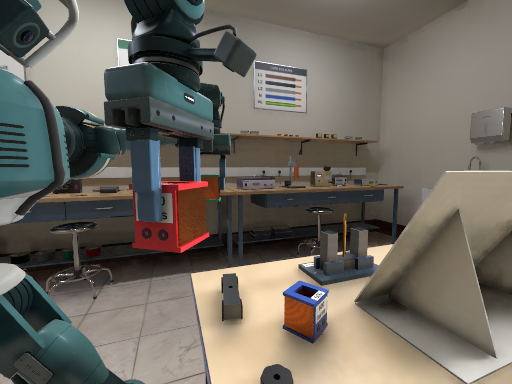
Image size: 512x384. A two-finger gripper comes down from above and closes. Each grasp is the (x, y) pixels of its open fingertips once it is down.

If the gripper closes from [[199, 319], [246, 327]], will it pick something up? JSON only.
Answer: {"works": false, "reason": "slips"}

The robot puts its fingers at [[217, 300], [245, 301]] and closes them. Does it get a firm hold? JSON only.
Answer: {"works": true}

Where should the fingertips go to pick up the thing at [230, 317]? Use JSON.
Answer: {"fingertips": [[218, 300], [243, 297]]}

